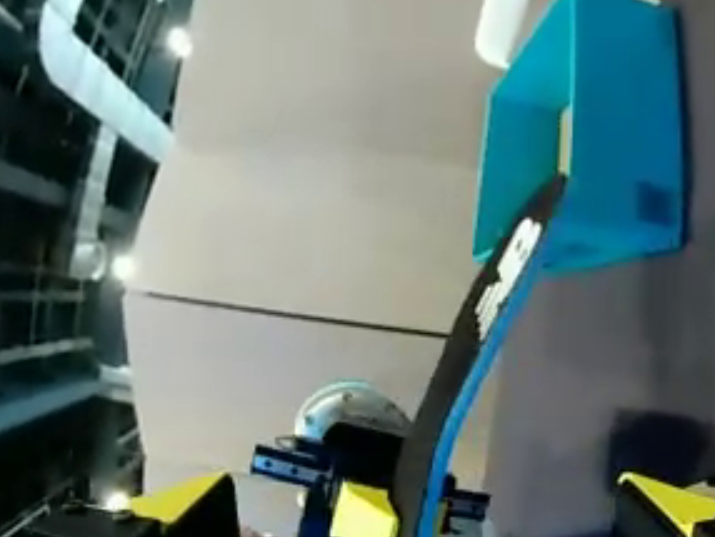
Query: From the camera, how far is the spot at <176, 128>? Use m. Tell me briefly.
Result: Its depth is about 1.94 m.
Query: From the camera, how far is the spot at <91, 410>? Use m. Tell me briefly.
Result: Its depth is about 5.63 m.
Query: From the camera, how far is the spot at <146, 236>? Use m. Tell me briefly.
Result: Its depth is about 1.82 m.
